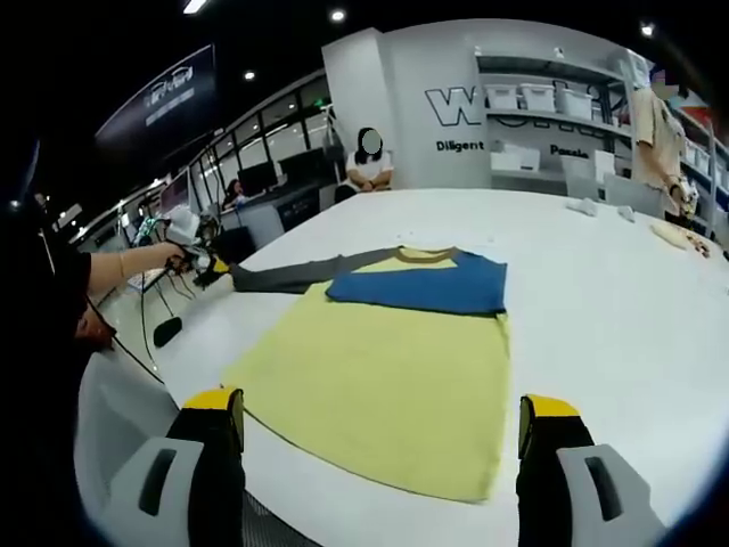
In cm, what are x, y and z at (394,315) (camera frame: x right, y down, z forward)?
(2.5, 4.3, 34.9)

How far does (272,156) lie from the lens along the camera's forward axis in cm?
356.3

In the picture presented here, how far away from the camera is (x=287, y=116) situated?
10.013 feet

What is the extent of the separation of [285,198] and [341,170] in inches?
30.28

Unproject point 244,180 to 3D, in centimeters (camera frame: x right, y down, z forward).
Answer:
(-159.0, -124.9, 234.9)

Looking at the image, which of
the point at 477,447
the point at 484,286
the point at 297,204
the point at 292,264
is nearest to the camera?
the point at 477,447

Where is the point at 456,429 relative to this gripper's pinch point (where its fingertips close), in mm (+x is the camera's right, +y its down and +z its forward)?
(63, 81, 63)

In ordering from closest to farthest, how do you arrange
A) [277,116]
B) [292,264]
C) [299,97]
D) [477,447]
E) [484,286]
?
[477,447], [484,286], [292,264], [299,97], [277,116]

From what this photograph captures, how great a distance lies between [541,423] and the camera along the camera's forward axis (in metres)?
0.068

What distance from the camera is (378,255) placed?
1.716ft

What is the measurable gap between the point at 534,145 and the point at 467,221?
7.271 ft

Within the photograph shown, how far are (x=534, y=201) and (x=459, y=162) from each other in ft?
6.149

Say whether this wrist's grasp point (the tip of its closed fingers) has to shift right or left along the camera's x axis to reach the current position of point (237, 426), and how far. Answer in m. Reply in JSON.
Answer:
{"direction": "left", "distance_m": 0.074}

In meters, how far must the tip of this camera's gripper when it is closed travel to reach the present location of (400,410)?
0.118

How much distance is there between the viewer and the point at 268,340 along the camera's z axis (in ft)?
1.141

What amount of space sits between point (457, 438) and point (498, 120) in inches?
107.75

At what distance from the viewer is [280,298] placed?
45.2cm

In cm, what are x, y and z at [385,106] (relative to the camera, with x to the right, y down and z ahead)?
(7.9, -184.5, 198.1)

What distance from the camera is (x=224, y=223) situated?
238.9 centimetres

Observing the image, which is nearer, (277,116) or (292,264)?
(292,264)

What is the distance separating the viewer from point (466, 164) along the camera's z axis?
2.261 m

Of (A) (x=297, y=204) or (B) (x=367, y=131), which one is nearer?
(B) (x=367, y=131)

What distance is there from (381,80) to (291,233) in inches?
86.50

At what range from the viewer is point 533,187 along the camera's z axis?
190.2 centimetres

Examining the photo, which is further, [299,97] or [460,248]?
[299,97]

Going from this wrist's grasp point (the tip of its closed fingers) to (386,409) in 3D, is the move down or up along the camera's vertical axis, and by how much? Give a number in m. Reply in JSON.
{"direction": "down", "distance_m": 0.072}

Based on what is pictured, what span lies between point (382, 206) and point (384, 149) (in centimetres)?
152.0
